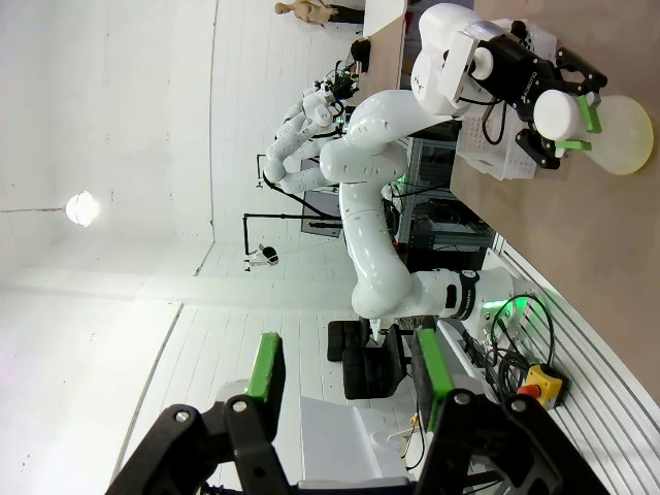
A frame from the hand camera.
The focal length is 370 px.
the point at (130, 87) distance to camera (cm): 336
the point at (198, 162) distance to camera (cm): 389
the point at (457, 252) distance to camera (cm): 259
